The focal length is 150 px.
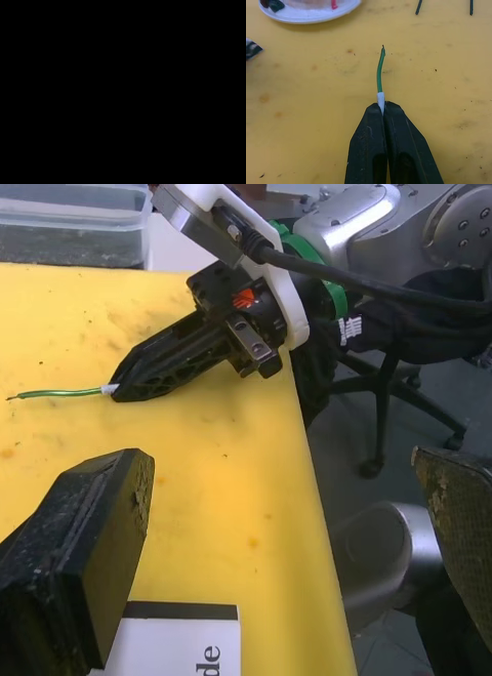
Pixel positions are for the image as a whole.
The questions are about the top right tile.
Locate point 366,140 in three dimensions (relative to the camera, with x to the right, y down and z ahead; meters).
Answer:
(-0.001, 0.021, 0.065)

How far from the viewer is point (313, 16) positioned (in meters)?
0.155

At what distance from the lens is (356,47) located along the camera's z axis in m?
0.149

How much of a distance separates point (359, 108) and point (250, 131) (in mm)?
76

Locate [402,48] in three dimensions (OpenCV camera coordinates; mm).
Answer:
(32, -43, 148)

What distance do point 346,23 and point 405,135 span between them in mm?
150

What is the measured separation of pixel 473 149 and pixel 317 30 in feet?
0.583

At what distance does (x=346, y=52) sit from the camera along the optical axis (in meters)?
0.145

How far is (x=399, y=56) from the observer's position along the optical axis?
0.142 m

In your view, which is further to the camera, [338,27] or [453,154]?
[338,27]

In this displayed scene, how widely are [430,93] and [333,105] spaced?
7.7 cm

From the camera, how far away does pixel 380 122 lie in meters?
0.073

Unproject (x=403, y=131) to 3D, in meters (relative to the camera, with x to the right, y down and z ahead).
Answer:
(0.015, 0.018, 0.069)

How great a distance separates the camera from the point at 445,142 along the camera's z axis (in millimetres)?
99

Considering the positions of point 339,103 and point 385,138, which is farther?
point 339,103

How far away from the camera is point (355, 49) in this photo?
0.484ft

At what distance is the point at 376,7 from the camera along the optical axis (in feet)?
0.628

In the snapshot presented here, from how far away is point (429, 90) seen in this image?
0.398 feet

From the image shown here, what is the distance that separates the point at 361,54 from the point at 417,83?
59 mm

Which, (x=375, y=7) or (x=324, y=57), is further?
(x=375, y=7)

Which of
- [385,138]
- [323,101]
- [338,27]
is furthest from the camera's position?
[338,27]

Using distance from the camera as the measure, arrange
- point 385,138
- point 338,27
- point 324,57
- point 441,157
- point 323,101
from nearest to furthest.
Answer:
point 385,138, point 441,157, point 323,101, point 324,57, point 338,27

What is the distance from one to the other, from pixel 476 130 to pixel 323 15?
17.2 cm
